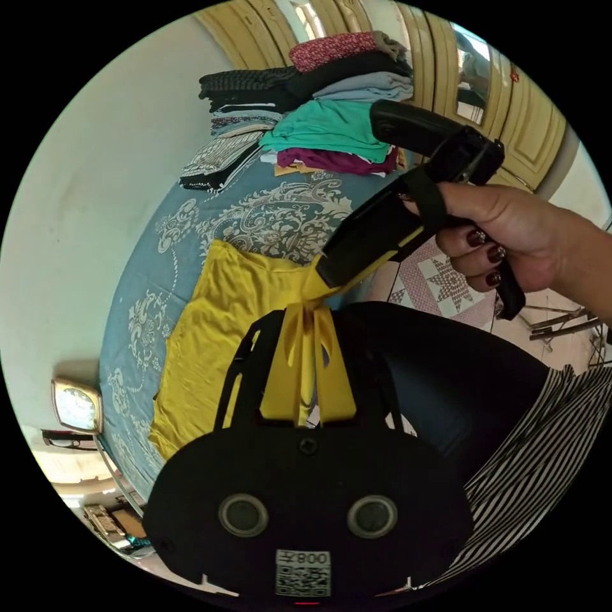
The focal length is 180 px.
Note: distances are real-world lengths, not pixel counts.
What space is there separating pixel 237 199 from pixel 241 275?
0.323 metres

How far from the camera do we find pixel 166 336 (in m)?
0.479

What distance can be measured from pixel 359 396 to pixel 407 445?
28mm

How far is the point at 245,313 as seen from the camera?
1.344 ft

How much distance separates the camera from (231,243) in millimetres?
481

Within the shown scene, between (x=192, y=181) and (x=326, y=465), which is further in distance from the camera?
(x=192, y=181)

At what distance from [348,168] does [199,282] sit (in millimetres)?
546

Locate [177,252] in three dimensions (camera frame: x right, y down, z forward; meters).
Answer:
(-0.497, -0.225, 0.548)

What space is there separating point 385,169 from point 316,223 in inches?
10.14

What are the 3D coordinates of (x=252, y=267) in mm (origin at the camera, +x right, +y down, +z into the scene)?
(-144, -114, 432)

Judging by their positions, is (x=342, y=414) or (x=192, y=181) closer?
(x=342, y=414)

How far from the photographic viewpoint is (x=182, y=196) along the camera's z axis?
0.650 meters

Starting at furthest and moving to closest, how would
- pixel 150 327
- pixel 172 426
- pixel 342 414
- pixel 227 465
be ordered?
pixel 150 327 → pixel 172 426 → pixel 342 414 → pixel 227 465

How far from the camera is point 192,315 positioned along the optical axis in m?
0.456

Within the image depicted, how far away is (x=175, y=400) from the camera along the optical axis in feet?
1.375

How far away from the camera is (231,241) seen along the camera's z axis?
1.588ft

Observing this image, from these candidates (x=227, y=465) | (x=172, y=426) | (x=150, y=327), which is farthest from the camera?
(x=150, y=327)

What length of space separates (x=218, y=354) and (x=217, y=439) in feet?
1.374

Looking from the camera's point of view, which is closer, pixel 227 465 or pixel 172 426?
pixel 227 465

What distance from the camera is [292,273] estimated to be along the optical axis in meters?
0.400

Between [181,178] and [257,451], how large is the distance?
1.075m

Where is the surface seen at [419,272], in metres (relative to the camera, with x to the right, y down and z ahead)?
(0.718, -0.260, 1.025)

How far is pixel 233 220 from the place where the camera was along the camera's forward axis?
1.655 ft
